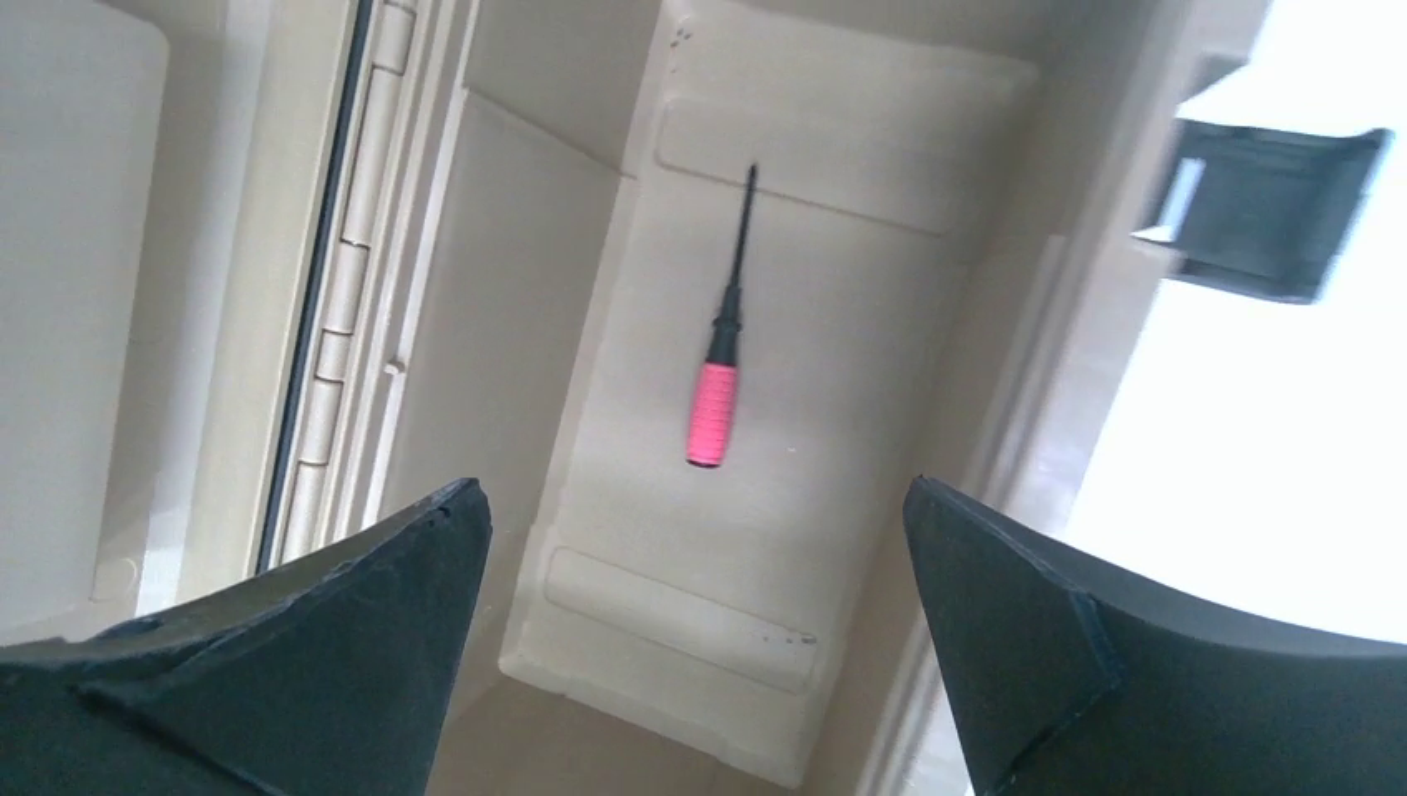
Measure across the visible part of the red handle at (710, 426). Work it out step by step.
Actual size ~ 5.4 cm
Edge pixels: (705, 467), (719, 365)
Size in pixels = sqrt((719 - 705)**2 + (467 - 365)**2) = 103 px
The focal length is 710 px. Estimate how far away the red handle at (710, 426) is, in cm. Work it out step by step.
Distance = focal length * actual size / size in pixels = 710 * 5.4 / 103 = 37.2 cm
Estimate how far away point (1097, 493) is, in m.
0.36
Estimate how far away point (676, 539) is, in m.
0.41
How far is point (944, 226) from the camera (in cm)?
35.9
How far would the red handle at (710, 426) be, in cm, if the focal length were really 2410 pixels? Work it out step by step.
Distance = focal length * actual size / size in pixels = 2410 * 5.4 / 103 = 126.3 cm
